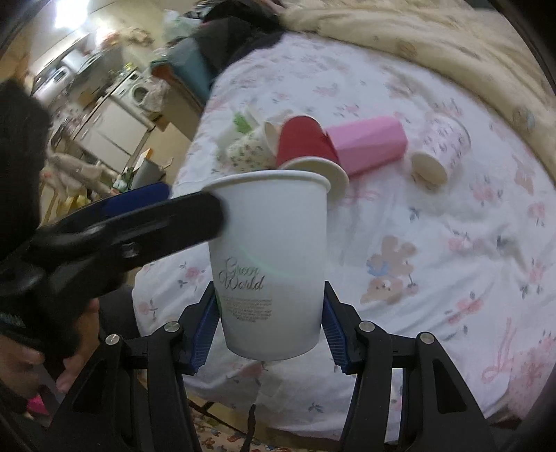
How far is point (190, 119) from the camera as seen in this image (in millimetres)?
839

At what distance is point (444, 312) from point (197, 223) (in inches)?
8.59

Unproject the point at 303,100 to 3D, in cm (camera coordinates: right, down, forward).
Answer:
(6.6, -25.3, 35.6)

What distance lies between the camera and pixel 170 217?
6.4 centimetres

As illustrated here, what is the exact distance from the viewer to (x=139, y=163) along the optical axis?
5.954ft

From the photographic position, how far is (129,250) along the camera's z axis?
0.171 feet

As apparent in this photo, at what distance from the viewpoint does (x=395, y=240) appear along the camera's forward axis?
0.646ft

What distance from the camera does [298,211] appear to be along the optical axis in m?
0.084

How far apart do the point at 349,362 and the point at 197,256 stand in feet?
0.875

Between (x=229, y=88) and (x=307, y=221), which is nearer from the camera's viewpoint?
(x=307, y=221)

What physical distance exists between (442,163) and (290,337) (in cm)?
22.0

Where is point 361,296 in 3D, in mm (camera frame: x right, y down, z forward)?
(91, 63, 188)

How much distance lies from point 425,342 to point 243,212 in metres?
0.090

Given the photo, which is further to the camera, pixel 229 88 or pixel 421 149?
pixel 229 88

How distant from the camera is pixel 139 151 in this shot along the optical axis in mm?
2108

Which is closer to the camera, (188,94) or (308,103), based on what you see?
(308,103)

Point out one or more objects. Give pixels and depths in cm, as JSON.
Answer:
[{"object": "white paper cup", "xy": [271, 264], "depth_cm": 8.2}]

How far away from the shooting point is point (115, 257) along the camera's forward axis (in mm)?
48
